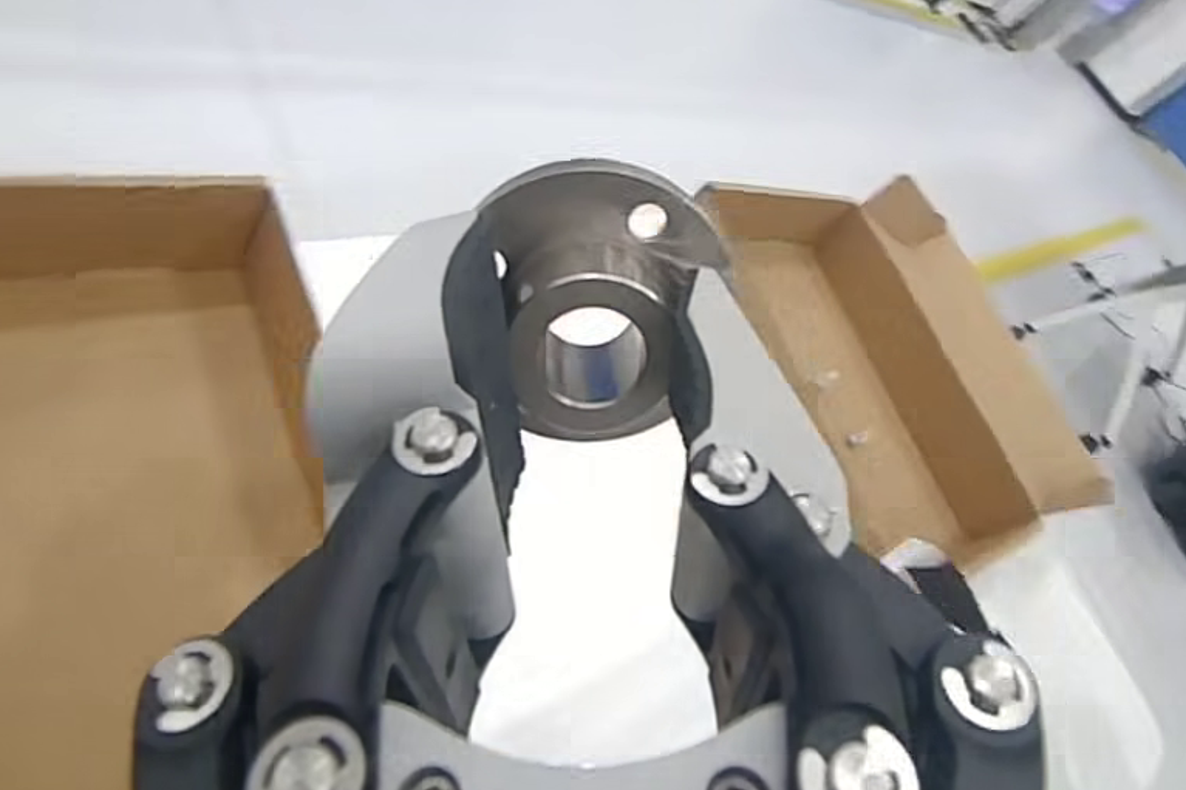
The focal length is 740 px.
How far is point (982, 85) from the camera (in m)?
3.87
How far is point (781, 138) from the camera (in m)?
2.29
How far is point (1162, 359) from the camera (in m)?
3.34
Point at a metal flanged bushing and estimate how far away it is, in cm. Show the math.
Pixel: (602, 248)
Edge pixels: (591, 161), (639, 432)
Apparent span = √((639 − 591)² + (432 − 161)²) = 275 px
Physical span ≈ 5.1 cm
Distance from the camera = focal length × physical span / apparent span = 740 × 5.1 / 275 = 13.7 cm
